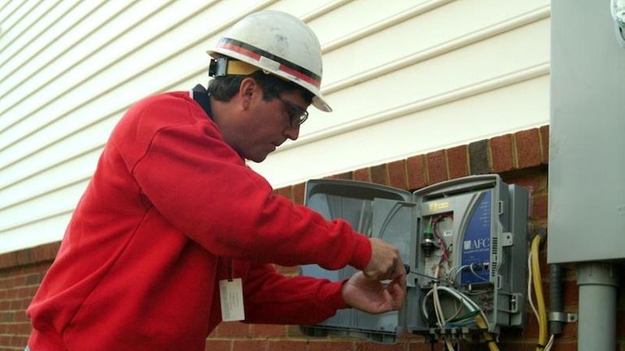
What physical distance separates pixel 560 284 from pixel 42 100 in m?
5.41

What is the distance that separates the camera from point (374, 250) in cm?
256

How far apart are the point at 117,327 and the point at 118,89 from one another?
3865 millimetres

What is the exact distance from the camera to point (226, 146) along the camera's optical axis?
8.13 ft

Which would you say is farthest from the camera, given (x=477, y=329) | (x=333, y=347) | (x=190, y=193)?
(x=333, y=347)

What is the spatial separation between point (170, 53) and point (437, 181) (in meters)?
2.69

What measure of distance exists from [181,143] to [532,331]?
1.36m

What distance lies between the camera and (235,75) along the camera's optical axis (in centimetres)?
273

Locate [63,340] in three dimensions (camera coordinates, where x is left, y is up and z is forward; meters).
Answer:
(0.73, -0.48, 2.49)

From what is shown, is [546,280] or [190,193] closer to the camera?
[190,193]

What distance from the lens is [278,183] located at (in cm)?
441

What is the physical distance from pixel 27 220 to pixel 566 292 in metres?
5.29

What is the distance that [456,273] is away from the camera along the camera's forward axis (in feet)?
9.48

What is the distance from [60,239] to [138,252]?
12.9 ft

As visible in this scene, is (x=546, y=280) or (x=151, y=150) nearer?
(x=151, y=150)

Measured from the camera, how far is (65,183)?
6512 mm

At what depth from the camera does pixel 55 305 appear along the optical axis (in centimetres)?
247

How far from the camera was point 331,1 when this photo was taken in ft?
13.9

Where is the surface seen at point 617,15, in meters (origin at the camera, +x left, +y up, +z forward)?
(-0.86, 0.45, 2.40)

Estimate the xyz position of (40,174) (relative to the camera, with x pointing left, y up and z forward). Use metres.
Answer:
(2.24, 0.01, 7.02)

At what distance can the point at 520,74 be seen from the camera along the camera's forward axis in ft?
10.4

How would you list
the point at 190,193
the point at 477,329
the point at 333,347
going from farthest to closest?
the point at 333,347, the point at 477,329, the point at 190,193
